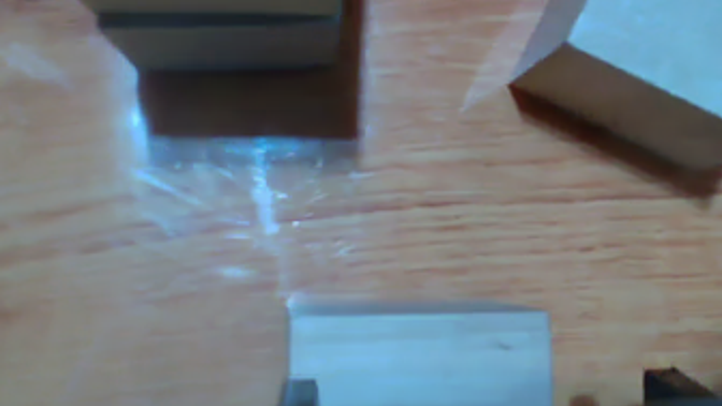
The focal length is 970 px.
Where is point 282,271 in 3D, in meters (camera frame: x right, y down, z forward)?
(-0.023, 0.020, 0.282)

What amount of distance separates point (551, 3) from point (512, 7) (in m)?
0.012

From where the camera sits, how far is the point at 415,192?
0.941 ft

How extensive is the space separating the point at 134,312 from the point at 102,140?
51 millimetres

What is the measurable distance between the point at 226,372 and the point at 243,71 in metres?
0.088

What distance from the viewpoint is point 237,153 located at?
283mm

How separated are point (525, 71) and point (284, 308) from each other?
9.6cm

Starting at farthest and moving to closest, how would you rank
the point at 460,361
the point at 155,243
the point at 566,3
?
the point at 155,243 → the point at 566,3 → the point at 460,361

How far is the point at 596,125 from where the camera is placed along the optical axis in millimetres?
292

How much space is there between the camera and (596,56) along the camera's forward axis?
23.1 centimetres

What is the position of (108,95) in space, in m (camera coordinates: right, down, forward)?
(-0.074, -0.032, 0.281)

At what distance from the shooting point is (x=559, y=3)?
26.7 centimetres

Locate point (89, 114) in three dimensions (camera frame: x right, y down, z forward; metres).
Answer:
(-0.080, -0.026, 0.281)

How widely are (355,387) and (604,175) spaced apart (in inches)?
4.49

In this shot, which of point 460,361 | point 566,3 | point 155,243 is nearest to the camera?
point 460,361

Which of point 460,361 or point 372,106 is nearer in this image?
point 460,361

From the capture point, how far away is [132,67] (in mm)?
282

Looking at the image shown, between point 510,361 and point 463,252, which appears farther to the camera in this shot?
point 463,252

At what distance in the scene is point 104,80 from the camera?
281mm

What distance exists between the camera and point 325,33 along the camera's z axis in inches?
9.45

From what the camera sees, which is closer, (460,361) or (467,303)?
(460,361)

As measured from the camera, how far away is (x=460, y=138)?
0.947 feet

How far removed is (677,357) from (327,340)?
12.2 cm
